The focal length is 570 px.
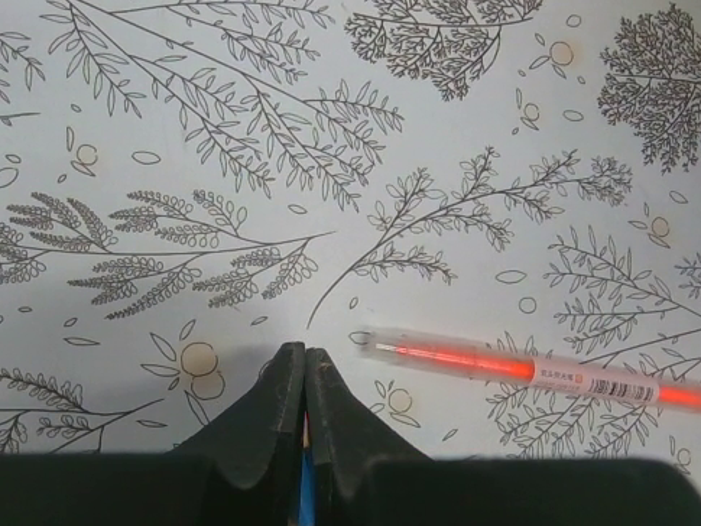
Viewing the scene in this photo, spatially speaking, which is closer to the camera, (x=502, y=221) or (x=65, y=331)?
(x=65, y=331)

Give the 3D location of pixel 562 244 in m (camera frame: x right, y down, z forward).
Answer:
(0.073, -0.006, 0.202)

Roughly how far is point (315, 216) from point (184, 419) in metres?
0.073

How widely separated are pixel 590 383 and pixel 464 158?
0.085 metres

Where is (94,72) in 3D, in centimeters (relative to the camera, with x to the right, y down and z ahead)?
(-7.5, -5.6, 16.3)

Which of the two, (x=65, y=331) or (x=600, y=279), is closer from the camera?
(x=65, y=331)

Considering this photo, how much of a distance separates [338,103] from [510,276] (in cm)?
8.1

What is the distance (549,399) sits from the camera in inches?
7.66

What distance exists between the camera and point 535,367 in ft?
0.601

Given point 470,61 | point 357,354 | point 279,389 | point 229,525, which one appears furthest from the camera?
point 470,61

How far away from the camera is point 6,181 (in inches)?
6.02

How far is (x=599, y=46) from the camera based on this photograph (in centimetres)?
21.5

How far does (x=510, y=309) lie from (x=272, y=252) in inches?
3.25

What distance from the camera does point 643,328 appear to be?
0.683 ft

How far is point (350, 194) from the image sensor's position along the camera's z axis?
0.596 feet

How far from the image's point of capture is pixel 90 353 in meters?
0.154

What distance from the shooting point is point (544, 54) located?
0.208 meters

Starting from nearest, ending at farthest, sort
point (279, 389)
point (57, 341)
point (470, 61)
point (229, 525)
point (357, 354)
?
point (229, 525) < point (279, 389) < point (57, 341) < point (357, 354) < point (470, 61)

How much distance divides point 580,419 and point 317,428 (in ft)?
0.452

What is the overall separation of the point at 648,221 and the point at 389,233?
0.100m

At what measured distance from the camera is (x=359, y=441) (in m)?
0.084

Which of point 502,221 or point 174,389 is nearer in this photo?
point 174,389

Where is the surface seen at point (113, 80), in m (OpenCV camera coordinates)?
(-0.070, -0.054, 0.164)
